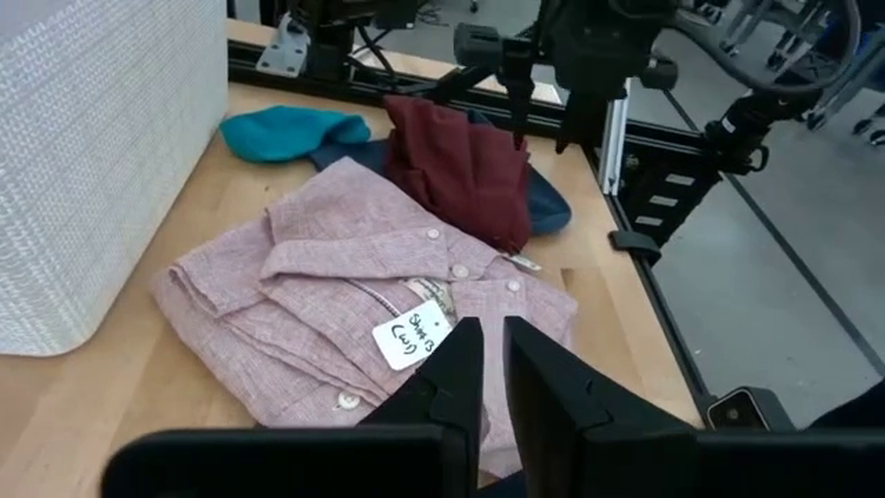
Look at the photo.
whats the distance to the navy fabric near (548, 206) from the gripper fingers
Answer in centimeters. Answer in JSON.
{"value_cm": 40.4}
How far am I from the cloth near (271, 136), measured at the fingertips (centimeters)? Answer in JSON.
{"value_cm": 42.8}
